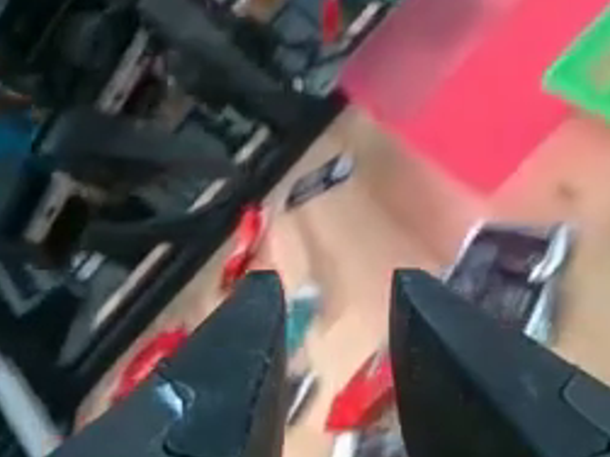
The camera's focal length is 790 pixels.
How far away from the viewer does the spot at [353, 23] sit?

About 767 mm

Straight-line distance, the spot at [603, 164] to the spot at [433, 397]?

About 335 mm

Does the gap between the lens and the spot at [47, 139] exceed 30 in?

Nope

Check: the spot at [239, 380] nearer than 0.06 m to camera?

Nope

